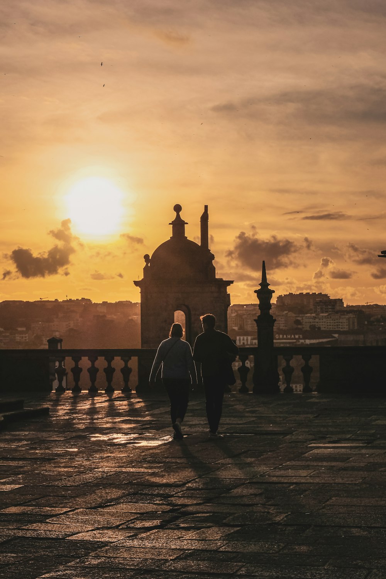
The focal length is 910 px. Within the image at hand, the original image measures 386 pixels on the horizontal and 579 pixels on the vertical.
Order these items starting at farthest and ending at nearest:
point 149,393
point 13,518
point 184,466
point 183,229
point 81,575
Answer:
point 183,229
point 149,393
point 184,466
point 13,518
point 81,575

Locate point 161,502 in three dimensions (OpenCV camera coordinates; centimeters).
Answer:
(-25, 172, 734)

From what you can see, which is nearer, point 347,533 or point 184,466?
point 347,533

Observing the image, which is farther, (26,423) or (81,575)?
(26,423)

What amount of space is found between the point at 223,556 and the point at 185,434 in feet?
20.2

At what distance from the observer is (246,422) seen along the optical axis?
42.6 ft

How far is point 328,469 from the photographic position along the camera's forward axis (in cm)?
875

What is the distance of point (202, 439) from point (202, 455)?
51.7 inches

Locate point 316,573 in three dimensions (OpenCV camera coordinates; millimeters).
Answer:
(704, 1623, 5207)

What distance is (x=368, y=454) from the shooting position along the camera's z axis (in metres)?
9.66

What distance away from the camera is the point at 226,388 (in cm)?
1920

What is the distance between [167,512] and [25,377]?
1289 centimetres

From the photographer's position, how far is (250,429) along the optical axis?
12.2 m

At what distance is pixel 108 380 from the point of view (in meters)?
19.0

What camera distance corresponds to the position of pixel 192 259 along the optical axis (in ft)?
96.1

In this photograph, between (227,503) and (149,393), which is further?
(149,393)

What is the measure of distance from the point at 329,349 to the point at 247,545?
12122mm

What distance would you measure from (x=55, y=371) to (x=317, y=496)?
12.8 meters

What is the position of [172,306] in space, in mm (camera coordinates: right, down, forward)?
(-650, 528, 28703)

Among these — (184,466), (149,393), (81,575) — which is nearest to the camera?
(81,575)

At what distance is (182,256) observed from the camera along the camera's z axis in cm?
2934

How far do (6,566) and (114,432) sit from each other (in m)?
6.60

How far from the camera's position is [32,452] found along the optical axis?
10.2m
